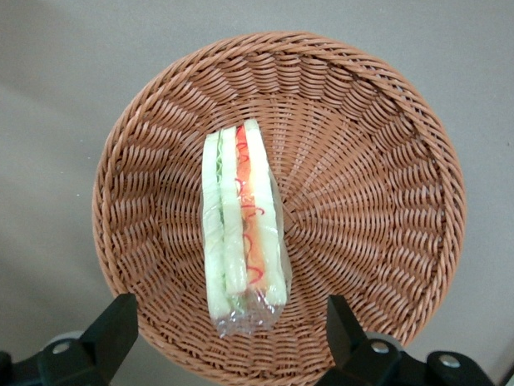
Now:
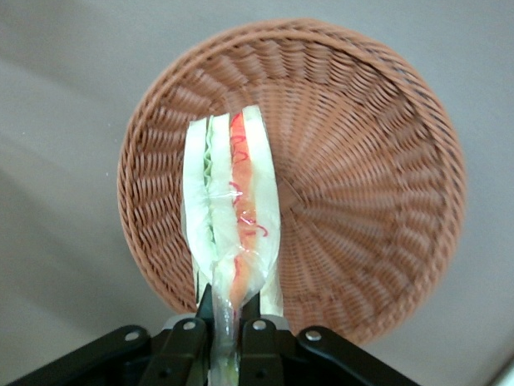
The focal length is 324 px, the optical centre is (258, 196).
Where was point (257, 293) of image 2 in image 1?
moved
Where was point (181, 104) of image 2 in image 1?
[166, 119]
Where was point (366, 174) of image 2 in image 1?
[361, 193]
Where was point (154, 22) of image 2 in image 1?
[135, 31]
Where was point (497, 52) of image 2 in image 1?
[483, 73]
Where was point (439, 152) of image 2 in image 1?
[439, 170]
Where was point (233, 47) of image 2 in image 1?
[225, 59]
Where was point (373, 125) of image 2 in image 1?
[368, 143]
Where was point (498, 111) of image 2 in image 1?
[485, 129]
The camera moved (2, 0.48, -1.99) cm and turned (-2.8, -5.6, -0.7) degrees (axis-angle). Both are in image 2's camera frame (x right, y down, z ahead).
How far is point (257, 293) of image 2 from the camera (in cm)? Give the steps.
Same point in image 1: it moved, so can't triangulate
Depth: about 14.3 cm
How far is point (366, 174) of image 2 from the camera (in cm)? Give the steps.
Same point in image 1: (361, 193)
Lens distortion: small
Corrected for the turn = (361, 193) rotated by (2.8, 5.6, 0.7) degrees = (397, 178)
Shift in x = 397 - 366 = 31 px
Pixels from centre = 397 - 258 = 139 px
Depth = (focal length * move right - pixels from centre * move ahead) / shift = (324 * 2 - 139 * (-1.99)) / 31 = (648 - (-276.61)) / 31 = 924.61 / 31 = 29.8 cm
